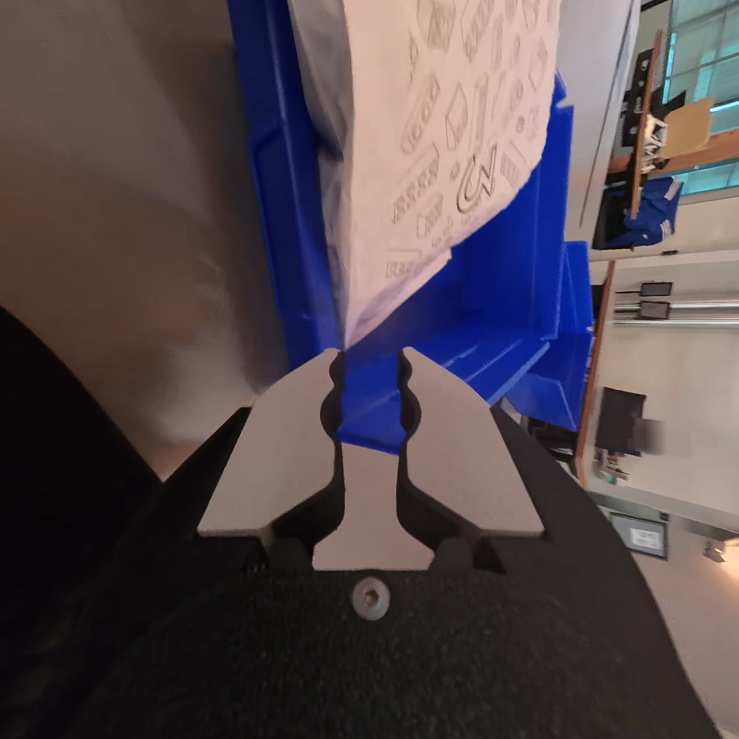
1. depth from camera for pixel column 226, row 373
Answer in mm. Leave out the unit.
172
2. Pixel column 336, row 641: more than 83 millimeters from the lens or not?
No.
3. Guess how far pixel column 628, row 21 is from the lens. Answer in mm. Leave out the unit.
869
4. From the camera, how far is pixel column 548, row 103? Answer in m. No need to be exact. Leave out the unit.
0.19
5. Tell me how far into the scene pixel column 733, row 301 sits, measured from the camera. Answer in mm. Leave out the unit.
3816
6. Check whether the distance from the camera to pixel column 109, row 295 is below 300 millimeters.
Yes.
